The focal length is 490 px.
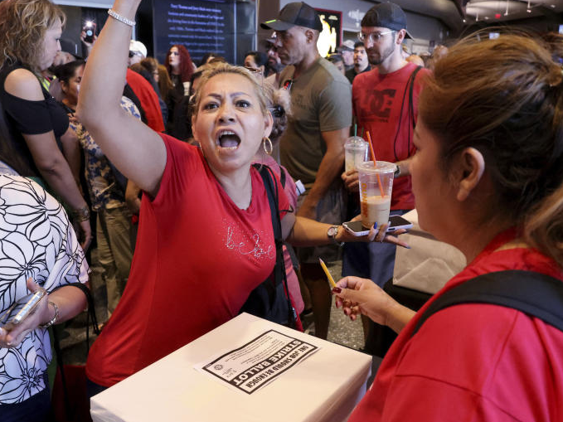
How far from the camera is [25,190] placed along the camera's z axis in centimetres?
156

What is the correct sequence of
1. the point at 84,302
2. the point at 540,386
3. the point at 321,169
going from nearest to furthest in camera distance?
the point at 540,386, the point at 84,302, the point at 321,169

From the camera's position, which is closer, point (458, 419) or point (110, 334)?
point (458, 419)

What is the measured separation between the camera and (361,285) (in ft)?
4.54

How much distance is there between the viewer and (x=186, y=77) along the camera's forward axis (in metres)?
5.80

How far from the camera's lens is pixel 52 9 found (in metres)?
2.61

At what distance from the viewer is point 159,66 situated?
5.32 m

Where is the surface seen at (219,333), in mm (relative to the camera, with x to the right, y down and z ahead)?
(-155, 306, 1233)

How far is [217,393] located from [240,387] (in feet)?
0.16

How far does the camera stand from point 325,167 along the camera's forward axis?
2.95 metres

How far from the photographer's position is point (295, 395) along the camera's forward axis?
3.25ft

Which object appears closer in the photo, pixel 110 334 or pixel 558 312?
pixel 558 312

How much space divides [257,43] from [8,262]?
7160 millimetres

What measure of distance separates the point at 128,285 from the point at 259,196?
51 centimetres

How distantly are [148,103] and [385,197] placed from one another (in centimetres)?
245

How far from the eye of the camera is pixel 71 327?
3.27 m

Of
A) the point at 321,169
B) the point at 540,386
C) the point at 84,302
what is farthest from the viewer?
the point at 321,169

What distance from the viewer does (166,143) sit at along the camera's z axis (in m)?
1.43

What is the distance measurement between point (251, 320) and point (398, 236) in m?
0.67

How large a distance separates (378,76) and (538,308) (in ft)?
8.59

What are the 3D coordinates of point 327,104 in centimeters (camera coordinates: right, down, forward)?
(28, -64, 291)

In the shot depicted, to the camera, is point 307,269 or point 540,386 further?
point 307,269

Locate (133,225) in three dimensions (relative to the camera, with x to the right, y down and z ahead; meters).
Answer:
(-0.92, 0.09, 3.05)
